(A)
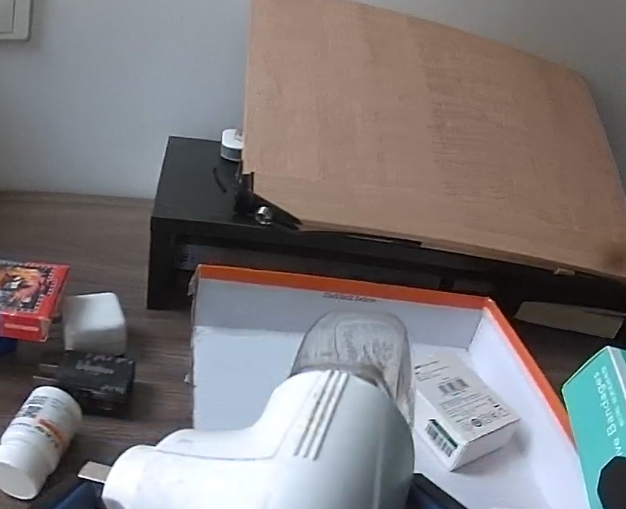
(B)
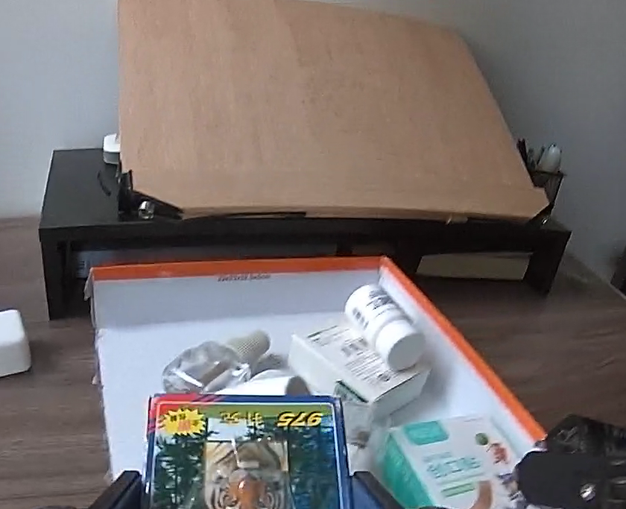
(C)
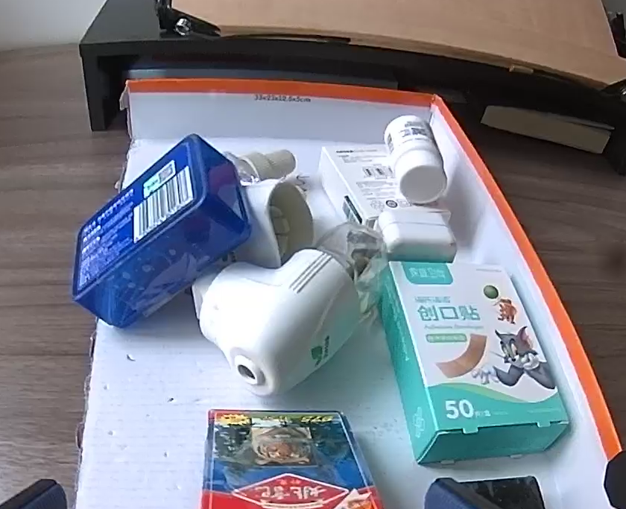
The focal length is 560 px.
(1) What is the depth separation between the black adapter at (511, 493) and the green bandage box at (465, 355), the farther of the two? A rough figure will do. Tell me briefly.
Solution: 4 centimetres, approximately.
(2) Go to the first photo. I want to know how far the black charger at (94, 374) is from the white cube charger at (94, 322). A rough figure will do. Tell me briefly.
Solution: About 4 centimetres apart.
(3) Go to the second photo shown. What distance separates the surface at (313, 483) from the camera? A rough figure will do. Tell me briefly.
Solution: I'd estimate 14 centimetres.
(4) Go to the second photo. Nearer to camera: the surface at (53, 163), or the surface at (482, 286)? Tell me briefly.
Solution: Pretty sure it's the surface at (53, 163).
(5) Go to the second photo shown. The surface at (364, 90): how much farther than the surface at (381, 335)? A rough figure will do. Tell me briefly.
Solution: Just about 17 centimetres.
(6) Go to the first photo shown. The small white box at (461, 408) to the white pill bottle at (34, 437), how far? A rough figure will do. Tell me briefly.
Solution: Around 25 centimetres, point to point.
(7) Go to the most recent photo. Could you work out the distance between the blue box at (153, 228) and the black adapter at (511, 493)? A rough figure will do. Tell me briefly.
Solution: Just about 19 centimetres.
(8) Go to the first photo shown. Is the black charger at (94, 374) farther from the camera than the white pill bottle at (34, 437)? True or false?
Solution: true
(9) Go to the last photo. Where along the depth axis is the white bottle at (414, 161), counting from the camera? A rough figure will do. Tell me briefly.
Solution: The camera is 31 centimetres from the white bottle at (414, 161).
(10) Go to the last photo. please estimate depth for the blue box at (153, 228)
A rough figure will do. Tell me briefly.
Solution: Estimated at 24 centimetres.
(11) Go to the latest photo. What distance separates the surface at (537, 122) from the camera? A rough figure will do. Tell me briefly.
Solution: Looks like 47 centimetres.
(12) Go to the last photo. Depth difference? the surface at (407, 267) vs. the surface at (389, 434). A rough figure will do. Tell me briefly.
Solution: Looks like 4 centimetres.
